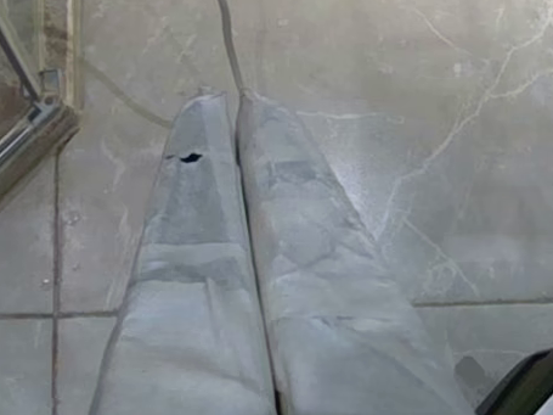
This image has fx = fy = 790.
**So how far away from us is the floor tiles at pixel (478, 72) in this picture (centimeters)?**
71.9 centimeters.

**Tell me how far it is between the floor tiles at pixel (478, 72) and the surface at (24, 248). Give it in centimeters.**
42.4 centimeters.

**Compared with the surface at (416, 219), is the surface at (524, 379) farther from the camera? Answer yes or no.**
No.

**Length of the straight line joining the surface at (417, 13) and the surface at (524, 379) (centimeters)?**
37.1 centimeters.

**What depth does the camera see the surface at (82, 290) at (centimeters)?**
63.0 centimeters.

